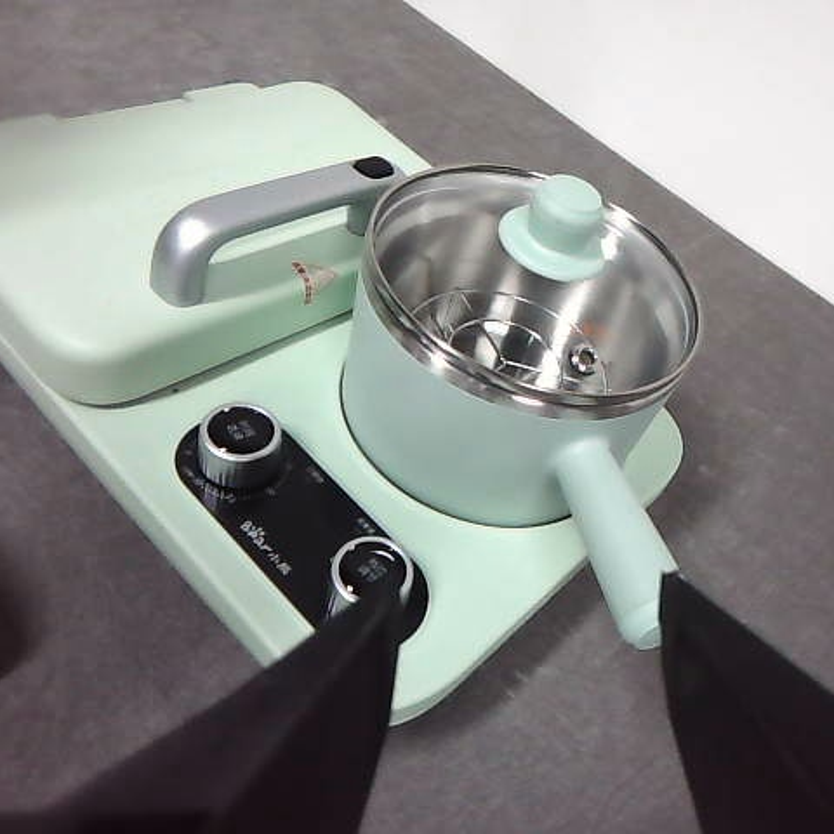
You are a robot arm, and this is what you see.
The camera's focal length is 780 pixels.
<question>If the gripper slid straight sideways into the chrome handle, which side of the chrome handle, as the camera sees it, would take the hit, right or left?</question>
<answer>Right.</answer>
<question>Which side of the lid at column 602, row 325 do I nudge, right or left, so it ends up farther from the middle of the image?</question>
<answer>Left.</answer>
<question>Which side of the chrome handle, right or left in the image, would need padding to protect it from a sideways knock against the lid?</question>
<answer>Right.</answer>
